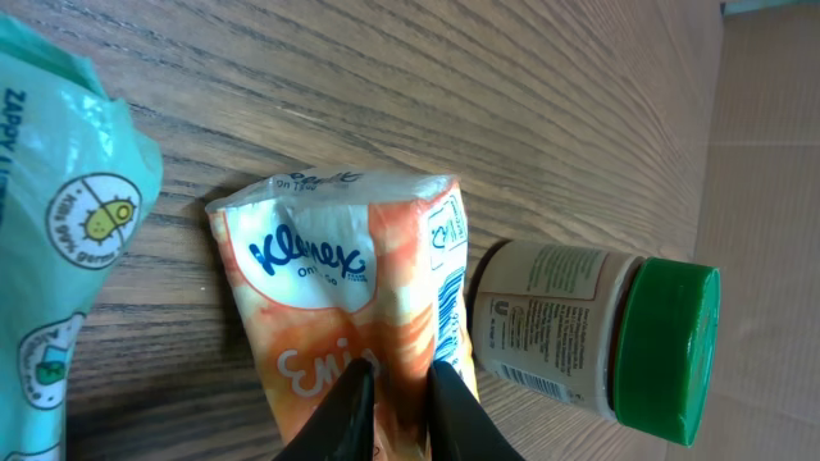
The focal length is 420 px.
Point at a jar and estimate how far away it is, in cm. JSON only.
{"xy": [593, 319], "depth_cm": 14.8}
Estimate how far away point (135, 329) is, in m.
0.089
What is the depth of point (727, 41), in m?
0.642
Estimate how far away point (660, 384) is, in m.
0.134
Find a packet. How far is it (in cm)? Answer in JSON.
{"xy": [342, 237], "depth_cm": 8.5}
